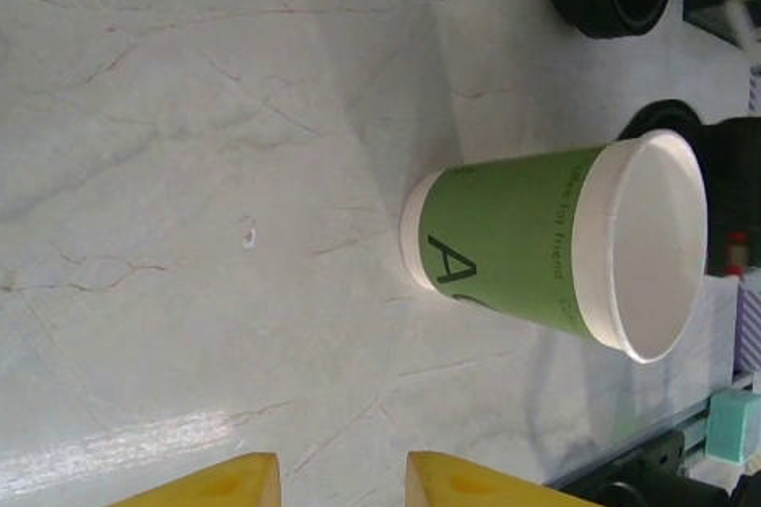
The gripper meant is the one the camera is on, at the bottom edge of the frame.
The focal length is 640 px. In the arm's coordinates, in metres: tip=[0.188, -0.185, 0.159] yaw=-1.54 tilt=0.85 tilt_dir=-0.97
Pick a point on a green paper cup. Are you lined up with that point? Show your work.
Green paper cup: pixel (582, 242)
Spot straight below the gripper: (22, 348)
Gap right in the image: about 0.156 m
Gap up in the image: about 0.029 m
Image right, in the arm's axes = (cos(yaw), sin(yaw)) = (cos(-1.54), sin(-1.54)) = (0.031, -1.000)
Image up, in the arm's axes = (-sin(yaw), cos(yaw)) = (1.000, 0.031)
Move = gap right * image right + gap up * image up = 0.156 * (0.031, -1.000) + 0.029 * (1.000, 0.031) = (0.034, -0.155) m
New position = tip + move = (0.188, -0.185) + (0.034, -0.155) = (0.222, -0.340) m
Distance to move = sqrt(0.034^2 + (-0.155)^2) = 0.159 m
Lined up (within 0.02 m)? 0.159 >= 0.02, so no
